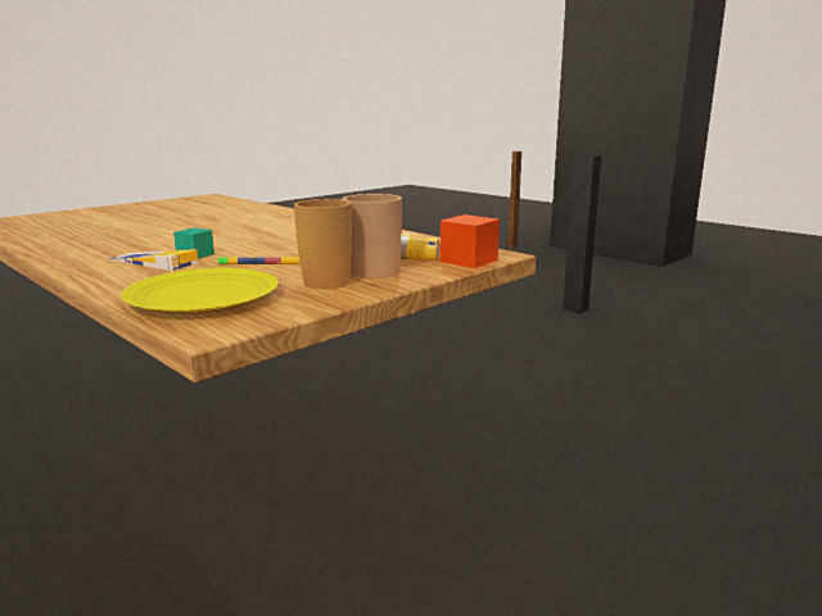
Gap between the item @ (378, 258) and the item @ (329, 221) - 0.6 cm
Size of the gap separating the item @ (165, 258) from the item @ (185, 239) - 1.1 cm
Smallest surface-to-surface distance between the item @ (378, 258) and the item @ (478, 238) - 6.9 cm
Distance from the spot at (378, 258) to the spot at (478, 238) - 15.0 cm
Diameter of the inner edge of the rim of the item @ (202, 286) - 17.1 cm
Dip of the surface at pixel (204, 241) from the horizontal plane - 90 deg
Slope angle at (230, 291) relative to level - 0 deg
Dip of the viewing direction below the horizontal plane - 18 deg
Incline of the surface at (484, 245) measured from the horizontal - 90 deg
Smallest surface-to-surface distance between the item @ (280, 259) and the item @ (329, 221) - 7.4 cm
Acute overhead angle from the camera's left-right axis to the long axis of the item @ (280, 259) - 0 deg
